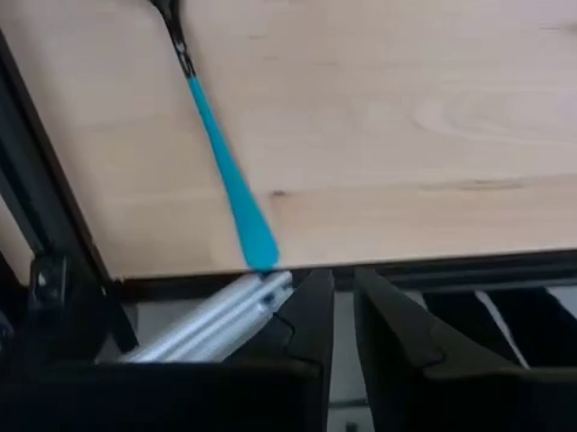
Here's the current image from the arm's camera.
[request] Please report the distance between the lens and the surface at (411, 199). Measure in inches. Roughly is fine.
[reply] 8 inches.
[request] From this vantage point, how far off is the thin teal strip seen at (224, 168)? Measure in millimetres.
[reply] 199 millimetres or so.
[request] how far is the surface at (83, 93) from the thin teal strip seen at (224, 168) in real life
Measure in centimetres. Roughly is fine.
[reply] Roughly 7 centimetres.
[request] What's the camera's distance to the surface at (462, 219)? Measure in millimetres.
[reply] The depth is 216 millimetres.
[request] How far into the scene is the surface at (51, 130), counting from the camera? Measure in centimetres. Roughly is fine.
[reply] The camera is 19 centimetres from the surface at (51, 130).
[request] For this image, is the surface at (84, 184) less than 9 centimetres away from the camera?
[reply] No
